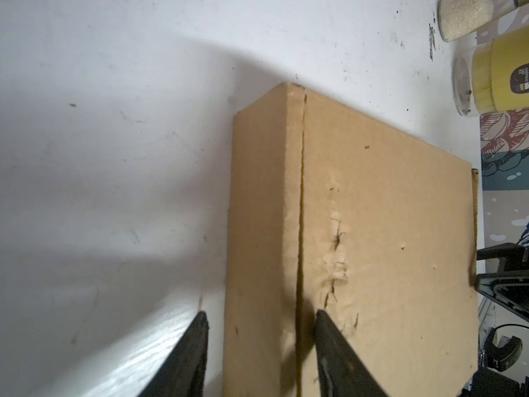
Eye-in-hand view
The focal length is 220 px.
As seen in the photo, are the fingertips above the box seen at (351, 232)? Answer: No.
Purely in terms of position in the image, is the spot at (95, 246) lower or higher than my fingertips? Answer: In the image, the spot at (95, 246) appears higher than the fingertips.
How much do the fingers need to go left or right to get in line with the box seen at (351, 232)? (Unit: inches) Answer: Estimate: 2.0 inches right.
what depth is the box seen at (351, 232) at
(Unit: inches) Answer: It's about 4.8 inches away.
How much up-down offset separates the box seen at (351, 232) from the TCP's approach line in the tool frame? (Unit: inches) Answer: That's 0.6 inches up, gripper frame.
